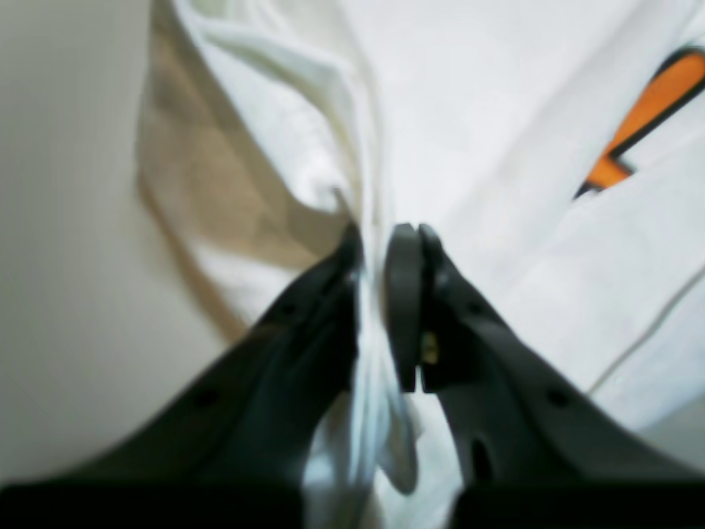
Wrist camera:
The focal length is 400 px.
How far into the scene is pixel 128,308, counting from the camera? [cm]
Approximately 19.4 cm
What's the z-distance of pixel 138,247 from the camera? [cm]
Approximately 19.0 cm
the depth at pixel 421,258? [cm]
Approximately 10.2 cm
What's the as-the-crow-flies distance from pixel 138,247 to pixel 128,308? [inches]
Approximately 1.1 in
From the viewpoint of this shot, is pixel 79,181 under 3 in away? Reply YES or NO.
NO
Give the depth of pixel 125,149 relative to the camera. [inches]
Approximately 7.4 in
